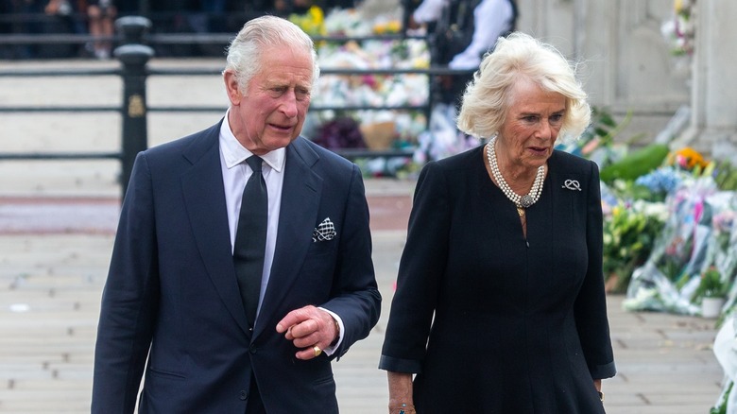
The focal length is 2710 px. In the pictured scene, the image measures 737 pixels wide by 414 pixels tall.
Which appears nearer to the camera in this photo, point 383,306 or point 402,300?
point 402,300

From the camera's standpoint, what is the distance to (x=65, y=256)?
1753cm

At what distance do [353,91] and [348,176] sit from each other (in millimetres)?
19352

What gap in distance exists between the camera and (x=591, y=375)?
7043 mm

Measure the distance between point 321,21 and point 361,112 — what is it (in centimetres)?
1113

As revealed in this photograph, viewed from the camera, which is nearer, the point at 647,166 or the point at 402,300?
the point at 402,300

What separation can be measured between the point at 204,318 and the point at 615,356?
6611 mm

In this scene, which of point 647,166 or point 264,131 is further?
point 647,166

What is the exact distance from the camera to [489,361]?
6.82 metres

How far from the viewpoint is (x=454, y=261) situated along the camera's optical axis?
6867mm

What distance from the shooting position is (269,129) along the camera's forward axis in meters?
6.17

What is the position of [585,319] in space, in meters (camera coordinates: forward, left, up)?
(7.11, -0.57, -0.30)

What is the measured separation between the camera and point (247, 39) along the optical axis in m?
6.16

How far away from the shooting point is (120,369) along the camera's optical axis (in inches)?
251

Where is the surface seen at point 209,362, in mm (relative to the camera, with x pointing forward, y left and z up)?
(6277, 369, -361)

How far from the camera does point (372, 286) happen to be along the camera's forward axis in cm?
674

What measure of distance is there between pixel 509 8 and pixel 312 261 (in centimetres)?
1656

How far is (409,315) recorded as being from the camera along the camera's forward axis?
696cm

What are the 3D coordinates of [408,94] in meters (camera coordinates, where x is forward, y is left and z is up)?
(25.28, -0.38, 1.05)

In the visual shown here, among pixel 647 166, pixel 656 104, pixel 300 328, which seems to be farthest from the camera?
pixel 656 104

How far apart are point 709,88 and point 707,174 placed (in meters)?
2.55

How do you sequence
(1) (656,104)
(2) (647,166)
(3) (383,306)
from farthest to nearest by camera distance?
(1) (656,104) → (2) (647,166) → (3) (383,306)

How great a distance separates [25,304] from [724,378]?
15.1ft
